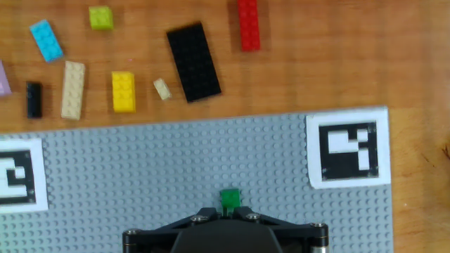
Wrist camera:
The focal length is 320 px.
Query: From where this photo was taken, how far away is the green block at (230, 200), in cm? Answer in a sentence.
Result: Measured from the camera, the green block at (230, 200) is 28 cm away.
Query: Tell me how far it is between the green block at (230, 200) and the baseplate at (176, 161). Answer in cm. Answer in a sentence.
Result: The real-world distance between the green block at (230, 200) and the baseplate at (176, 161) is approximately 6 cm.
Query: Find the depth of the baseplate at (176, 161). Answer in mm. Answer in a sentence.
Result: The baseplate at (176, 161) sits 287 mm from the camera.
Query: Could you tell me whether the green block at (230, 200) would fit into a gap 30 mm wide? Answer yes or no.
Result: Yes.
